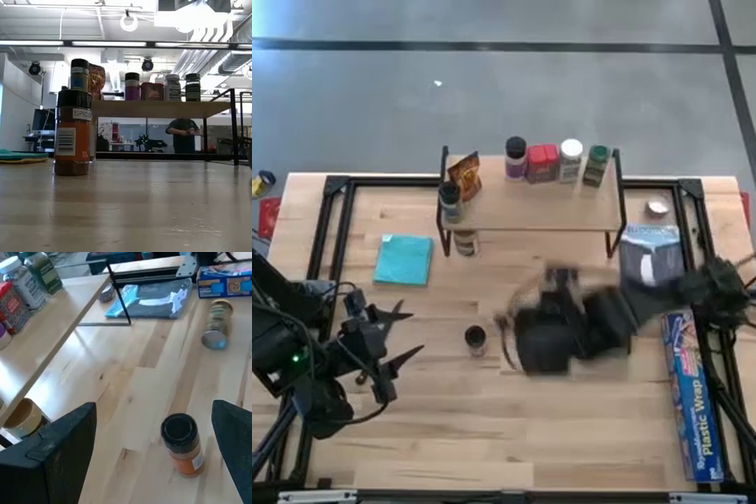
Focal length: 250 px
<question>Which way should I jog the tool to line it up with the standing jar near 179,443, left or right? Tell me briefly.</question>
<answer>From what I can see, right.</answer>
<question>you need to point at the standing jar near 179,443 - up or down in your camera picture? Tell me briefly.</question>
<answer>Down, toward the standing jar near 179,443.</answer>
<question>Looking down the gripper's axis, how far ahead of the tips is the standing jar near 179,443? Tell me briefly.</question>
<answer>The standing jar near 179,443: 14.2 centimeters.</answer>
